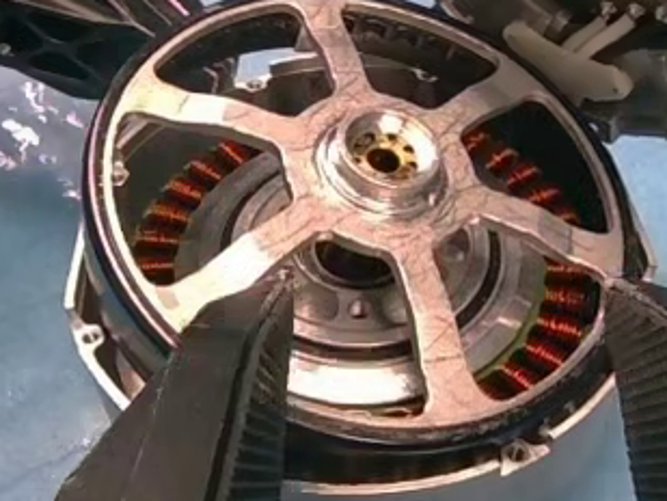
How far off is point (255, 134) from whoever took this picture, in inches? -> Maybe 5in.
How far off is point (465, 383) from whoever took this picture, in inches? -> Maybe 4in.
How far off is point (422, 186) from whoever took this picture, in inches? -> Maybe 5in.
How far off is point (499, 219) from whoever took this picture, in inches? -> Maybe 5in.
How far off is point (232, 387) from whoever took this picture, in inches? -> Maybe 3in.
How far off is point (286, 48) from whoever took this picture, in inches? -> Maybe 6in.
